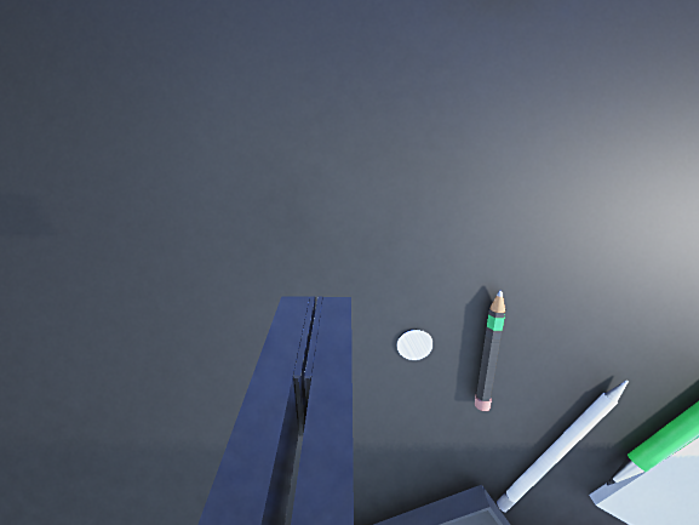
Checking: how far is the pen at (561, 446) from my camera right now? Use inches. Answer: about 9 inches
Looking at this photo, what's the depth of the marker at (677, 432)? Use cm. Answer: about 22 centimetres
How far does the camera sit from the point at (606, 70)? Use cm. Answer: about 15 centimetres
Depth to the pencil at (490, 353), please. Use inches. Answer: about 8 inches
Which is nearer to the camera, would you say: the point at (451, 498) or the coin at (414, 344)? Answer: the coin at (414, 344)
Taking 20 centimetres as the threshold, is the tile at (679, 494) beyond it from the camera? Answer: yes
